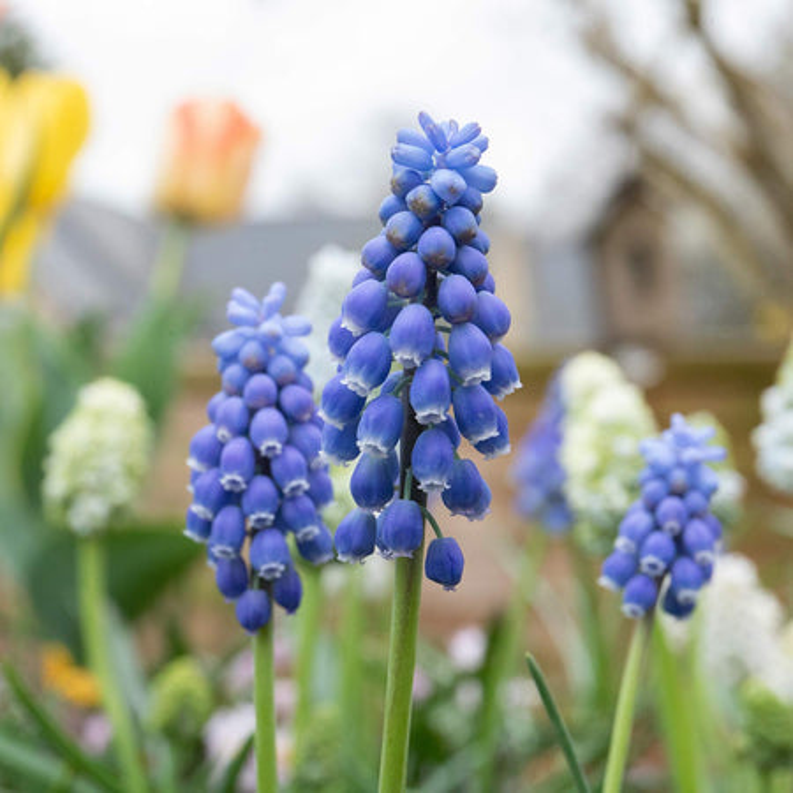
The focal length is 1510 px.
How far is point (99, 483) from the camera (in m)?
0.31
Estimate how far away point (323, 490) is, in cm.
23.6
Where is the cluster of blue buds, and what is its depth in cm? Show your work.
Pixel: (420, 353)
Endpoints: (402, 554), (441, 124)
Apparent span = sqrt((441 - 402)^2 + (554 - 124)^2) = 432 px
Physical span ≈ 5.8 cm
Depth = focal length * physical span / apparent span = 1510 * 5.8 / 432 = 20.3 cm
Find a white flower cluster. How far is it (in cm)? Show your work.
Pixel: (601, 444)
Endpoints: (601, 355), (601, 550)
Apparent span = 550 - 355 = 195 px
Physical span ≈ 4.0 cm
Depth = focal length * physical span / apparent span = 1510 * 4.0 / 195 = 31.0 cm
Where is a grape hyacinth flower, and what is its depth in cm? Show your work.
Pixel: (259, 460)
Endpoints: (256, 629), (274, 284)
Apparent span = sqrt((274 - 256)^2 + (629 - 284)^2) = 345 px
Physical span ≈ 5.3 cm
Depth = focal length * physical span / apparent span = 1510 * 5.3 / 345 = 23.2 cm
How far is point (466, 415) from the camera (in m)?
0.20
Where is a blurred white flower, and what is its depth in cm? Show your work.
Pixel: (97, 457)
Endpoints: (74, 531), (122, 383)
Apparent span = sqrt((122 - 74)^2 + (531 - 383)^2) = 156 px
Physical span ≈ 3.2 cm
Depth = focal length * physical span / apparent span = 1510 * 3.2 / 156 = 31.0 cm
